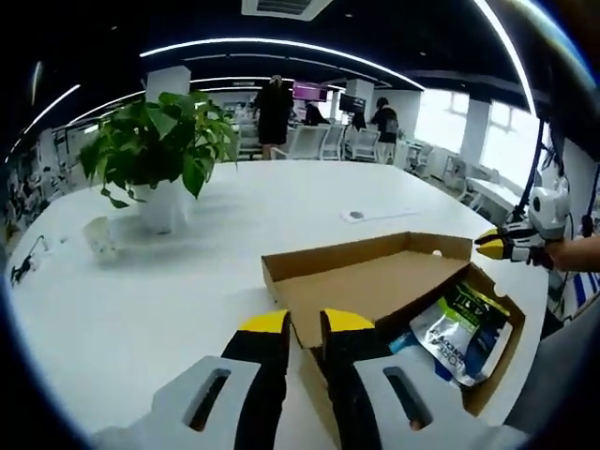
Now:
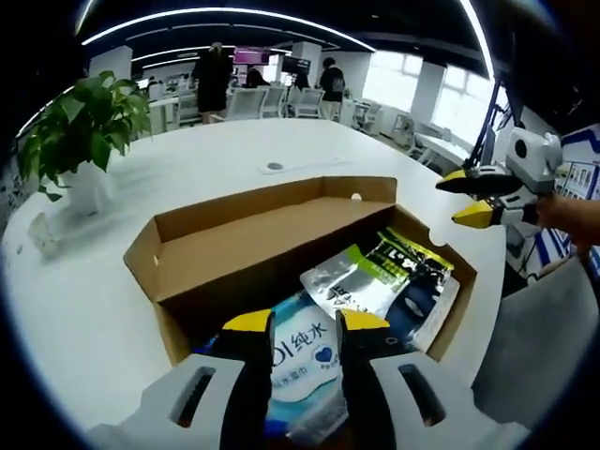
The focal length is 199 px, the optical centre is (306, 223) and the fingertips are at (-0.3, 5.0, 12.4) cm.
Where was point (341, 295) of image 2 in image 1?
[436, 336]
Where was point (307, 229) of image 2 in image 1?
[410, 284]
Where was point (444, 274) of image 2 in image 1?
[503, 319]
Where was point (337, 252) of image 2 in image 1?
[432, 303]
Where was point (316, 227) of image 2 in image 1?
[417, 283]
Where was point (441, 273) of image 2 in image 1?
[500, 318]
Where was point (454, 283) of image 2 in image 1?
[508, 326]
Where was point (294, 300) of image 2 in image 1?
[401, 341]
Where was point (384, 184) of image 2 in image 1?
[463, 244]
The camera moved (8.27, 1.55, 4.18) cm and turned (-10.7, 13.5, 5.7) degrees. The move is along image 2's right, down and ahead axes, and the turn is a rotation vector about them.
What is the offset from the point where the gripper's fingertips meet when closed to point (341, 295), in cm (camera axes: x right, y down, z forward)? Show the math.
In image 1: (436, 336)
Lens distortion: too large to triangulate
Depth ~ 17.1 cm
Right of the camera ~ 3.2 cm
Down from the camera ~ 6.6 cm
Offset = (right, down, depth) - fingertips = (3.2, 6.6, 17.1) - (-0.3, 5.0, 12.4) = (3.5, 1.6, 4.7) cm
Between the fingers? no
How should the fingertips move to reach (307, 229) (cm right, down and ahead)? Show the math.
In image 1: (410, 284)
Lens distortion: too large to triangulate
Depth ~ 20.8 cm
Right of the camera = (x - centre x) * depth / focal length = (307 - 306) * 20.8 / 199 = 0.1 cm
Down from the camera = (y - centre y) * depth / focal length = (229 - 223) * 20.8 / 199 = 0.6 cm
Offset = (right, down, depth) - fingertips = (0.1, 0.6, 20.8) - (-0.3, 5.0, 12.4) = (0.4, -4.4, 8.4) cm
Between the fingers? no
